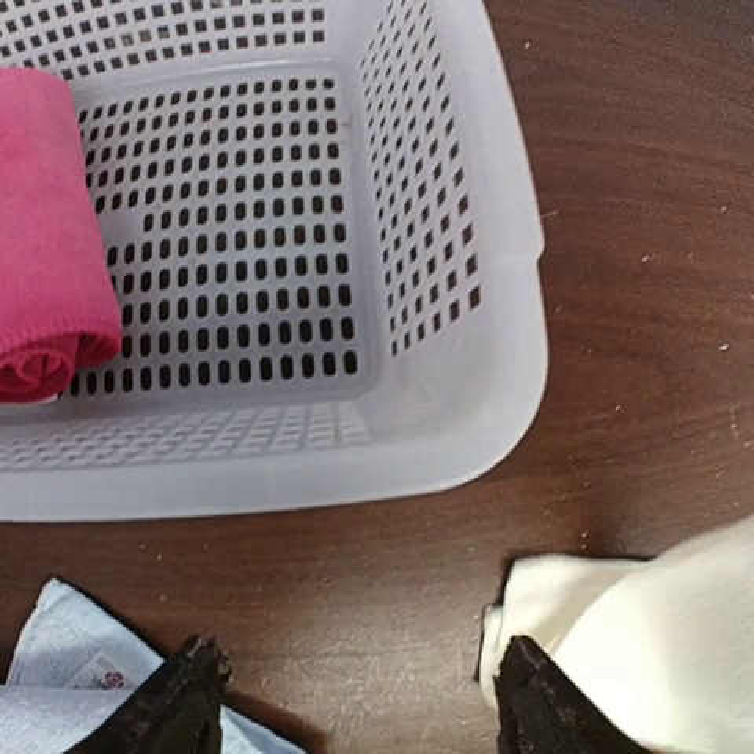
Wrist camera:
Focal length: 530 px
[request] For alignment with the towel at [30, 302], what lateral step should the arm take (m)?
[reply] 0.122 metres left
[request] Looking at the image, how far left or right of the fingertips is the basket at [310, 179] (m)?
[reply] 0.025 metres left
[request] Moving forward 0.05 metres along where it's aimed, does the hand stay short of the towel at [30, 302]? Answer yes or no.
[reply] yes
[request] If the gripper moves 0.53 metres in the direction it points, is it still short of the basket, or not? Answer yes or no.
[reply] no
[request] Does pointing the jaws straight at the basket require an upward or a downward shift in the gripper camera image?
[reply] up
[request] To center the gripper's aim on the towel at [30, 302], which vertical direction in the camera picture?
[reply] up
